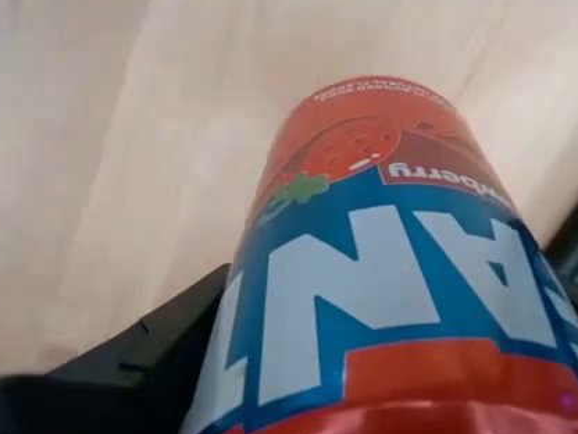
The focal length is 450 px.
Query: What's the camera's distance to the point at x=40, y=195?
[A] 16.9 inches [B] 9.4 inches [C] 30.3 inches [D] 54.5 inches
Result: B
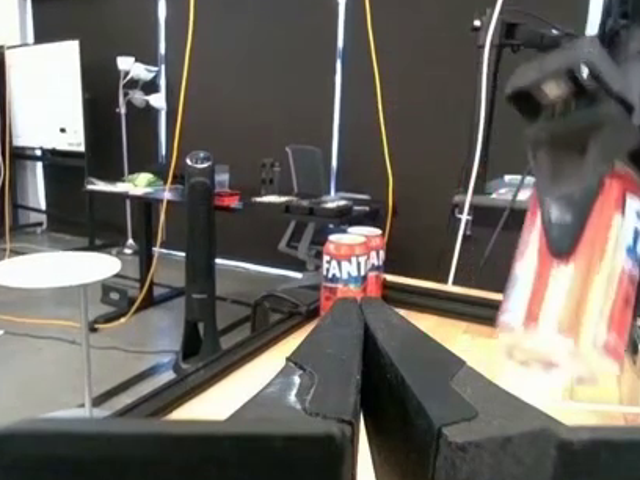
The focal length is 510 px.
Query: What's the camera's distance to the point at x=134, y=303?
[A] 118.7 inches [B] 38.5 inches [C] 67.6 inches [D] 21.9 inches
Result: A
